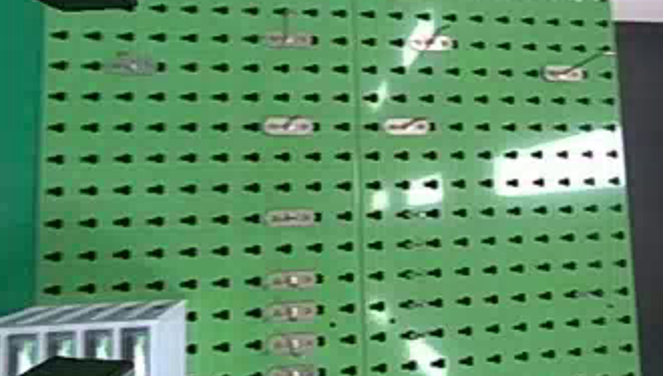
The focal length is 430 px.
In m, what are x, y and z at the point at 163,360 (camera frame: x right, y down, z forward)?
(-0.216, 0.223, 0.572)

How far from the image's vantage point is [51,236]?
67.7cm

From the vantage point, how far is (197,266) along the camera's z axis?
691 mm

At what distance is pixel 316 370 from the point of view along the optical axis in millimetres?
695

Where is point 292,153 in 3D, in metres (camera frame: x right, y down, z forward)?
(-0.063, -0.056, 0.715)

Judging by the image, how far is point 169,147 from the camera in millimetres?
701

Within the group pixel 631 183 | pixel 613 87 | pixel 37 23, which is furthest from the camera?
pixel 631 183

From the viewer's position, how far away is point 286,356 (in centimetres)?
69.3

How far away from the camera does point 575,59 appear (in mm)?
774

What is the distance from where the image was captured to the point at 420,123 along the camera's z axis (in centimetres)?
73.6

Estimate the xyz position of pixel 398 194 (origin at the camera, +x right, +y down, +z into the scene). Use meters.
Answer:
(0.114, 0.010, 0.726)

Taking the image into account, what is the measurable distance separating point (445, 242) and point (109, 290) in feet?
1.760

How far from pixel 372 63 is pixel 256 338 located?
491 millimetres

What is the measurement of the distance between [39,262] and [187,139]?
0.937 ft

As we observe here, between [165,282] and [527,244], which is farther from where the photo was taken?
[527,244]

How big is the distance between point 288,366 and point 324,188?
289 millimetres

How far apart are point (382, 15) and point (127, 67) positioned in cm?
43.1

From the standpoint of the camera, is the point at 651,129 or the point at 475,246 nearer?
the point at 475,246

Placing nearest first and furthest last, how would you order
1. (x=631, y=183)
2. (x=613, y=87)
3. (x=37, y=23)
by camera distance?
(x=37, y=23) → (x=613, y=87) → (x=631, y=183)

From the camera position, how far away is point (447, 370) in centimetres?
71.2

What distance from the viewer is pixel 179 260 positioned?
689 millimetres

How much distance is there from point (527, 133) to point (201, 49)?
0.577 metres

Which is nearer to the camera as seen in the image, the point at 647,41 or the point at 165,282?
the point at 165,282
